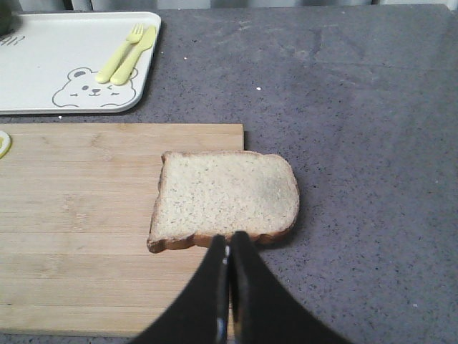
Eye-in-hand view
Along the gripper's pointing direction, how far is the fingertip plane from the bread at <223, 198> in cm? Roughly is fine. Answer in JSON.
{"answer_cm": 21}
